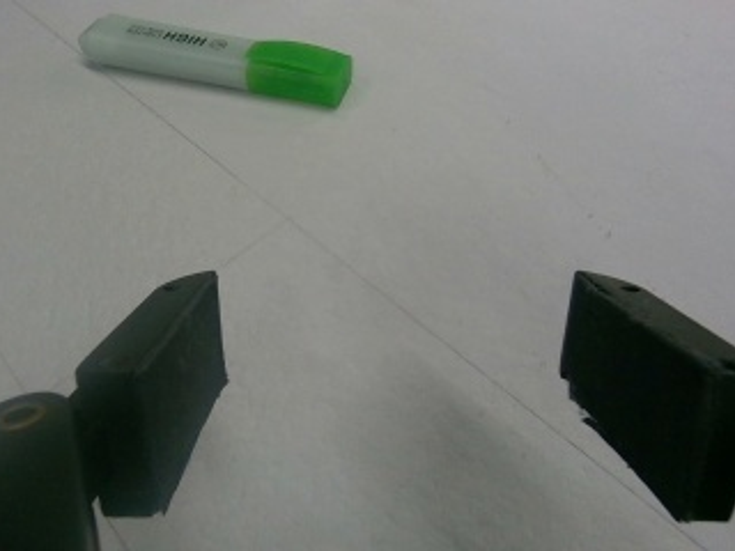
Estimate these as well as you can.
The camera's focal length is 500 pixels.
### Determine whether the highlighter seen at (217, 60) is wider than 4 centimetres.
No.

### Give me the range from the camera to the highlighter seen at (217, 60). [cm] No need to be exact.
Looks like 21 centimetres.

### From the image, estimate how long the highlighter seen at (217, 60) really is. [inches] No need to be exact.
My estimate is 5 inches.

